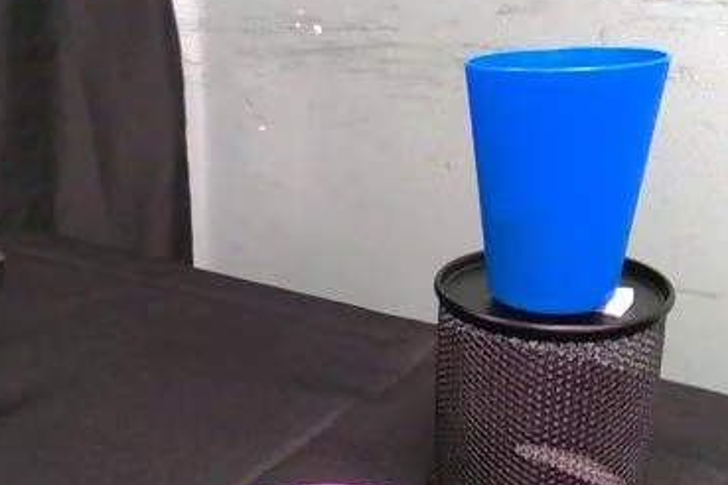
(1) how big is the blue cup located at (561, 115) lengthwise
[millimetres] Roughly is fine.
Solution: 95
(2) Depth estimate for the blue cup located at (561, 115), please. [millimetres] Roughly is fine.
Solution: 228
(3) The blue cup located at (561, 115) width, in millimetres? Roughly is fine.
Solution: 50
